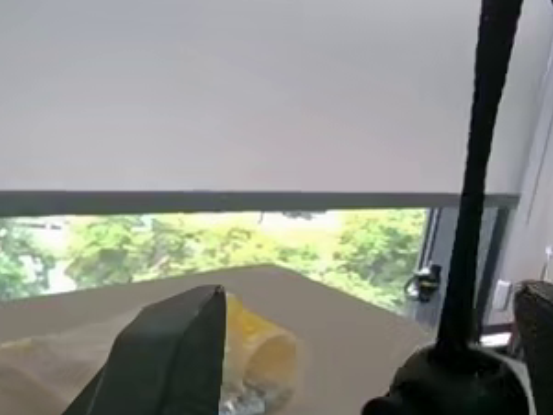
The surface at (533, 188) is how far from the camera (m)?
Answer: Somewhere near 1.507 meters.
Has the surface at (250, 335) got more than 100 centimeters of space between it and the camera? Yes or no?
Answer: No
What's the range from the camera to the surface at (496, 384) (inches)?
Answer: 3.7 inches or so.
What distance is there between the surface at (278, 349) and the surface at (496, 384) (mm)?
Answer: ~420 millimeters
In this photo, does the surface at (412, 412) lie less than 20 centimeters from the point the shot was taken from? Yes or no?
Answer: Yes
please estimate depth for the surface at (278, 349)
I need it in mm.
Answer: Around 505 millimeters.
